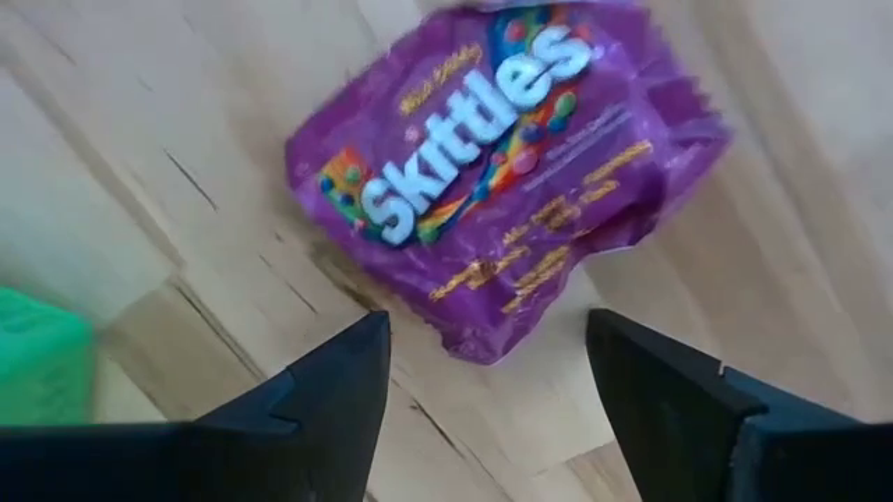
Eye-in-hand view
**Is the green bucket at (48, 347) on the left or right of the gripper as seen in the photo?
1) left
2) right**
1

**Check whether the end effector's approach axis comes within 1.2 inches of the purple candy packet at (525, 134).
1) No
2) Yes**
1

